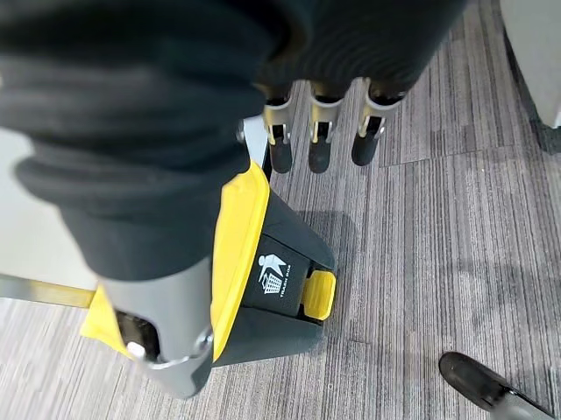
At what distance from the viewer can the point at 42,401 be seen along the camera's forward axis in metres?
1.147

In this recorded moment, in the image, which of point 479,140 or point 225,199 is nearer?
point 225,199

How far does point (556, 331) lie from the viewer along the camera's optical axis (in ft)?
1.531

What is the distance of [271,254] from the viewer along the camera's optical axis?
0.446m

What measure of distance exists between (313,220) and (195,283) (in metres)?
0.753

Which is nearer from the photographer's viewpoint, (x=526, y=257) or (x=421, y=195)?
(x=526, y=257)

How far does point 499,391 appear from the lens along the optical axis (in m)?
0.458

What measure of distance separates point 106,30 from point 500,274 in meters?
0.700

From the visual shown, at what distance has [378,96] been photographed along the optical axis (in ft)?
0.347

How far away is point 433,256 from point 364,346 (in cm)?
24.7

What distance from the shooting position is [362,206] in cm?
73.4

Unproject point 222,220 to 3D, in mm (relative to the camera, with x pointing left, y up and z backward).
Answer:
(66, 5, -402)

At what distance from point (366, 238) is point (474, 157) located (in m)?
0.300

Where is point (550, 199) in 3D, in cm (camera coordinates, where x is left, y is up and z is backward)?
(-55.5, 4.6, -53.8)

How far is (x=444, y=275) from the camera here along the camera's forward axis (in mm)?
585

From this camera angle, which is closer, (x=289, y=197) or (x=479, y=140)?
(x=479, y=140)

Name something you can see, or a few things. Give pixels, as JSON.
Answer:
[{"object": "yellow pedal", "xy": [319, 296]}]

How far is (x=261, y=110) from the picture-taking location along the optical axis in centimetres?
6.5
